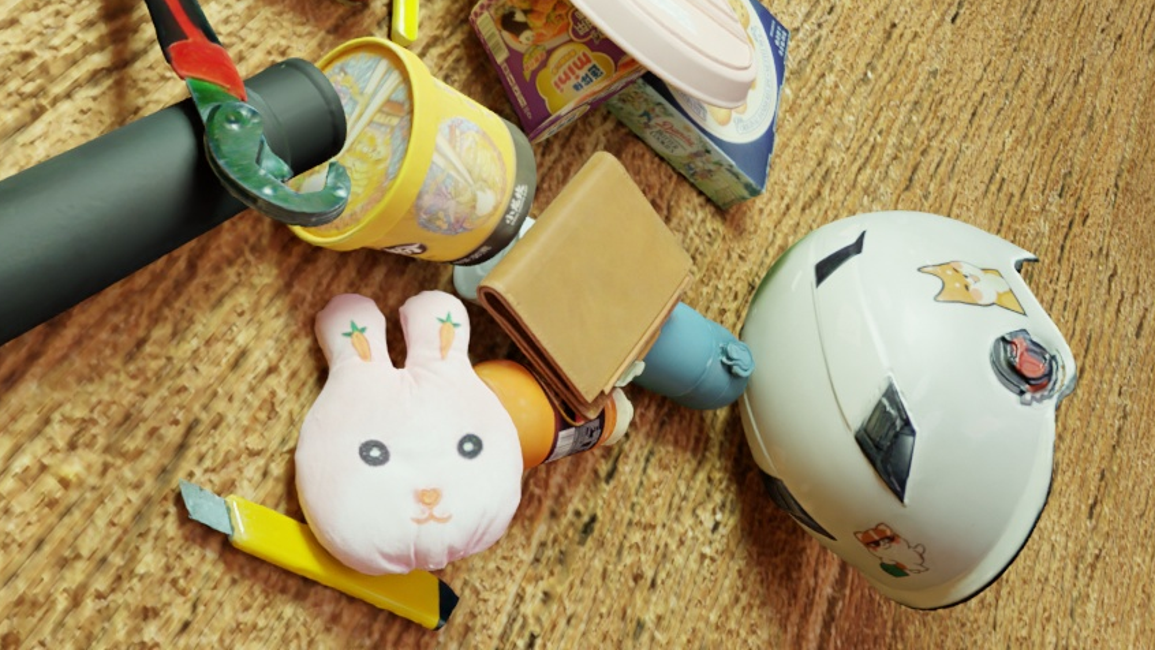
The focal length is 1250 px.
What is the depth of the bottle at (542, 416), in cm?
75.9
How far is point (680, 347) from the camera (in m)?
0.775
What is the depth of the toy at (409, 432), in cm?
67.4
